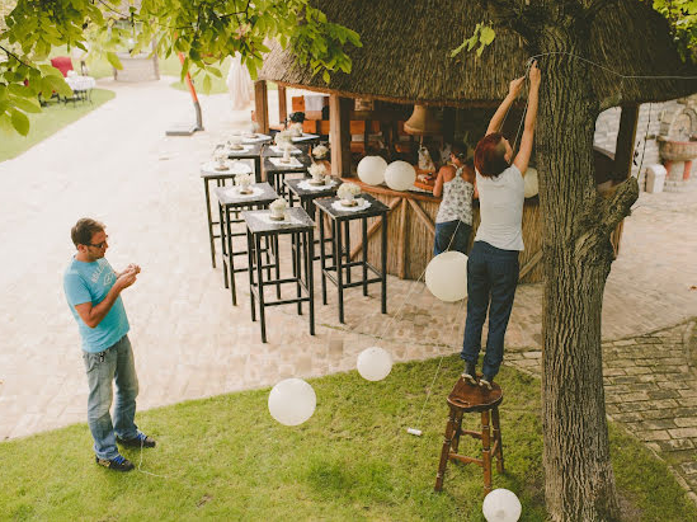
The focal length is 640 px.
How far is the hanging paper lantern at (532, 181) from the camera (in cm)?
737.5
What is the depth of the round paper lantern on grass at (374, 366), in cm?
519.1
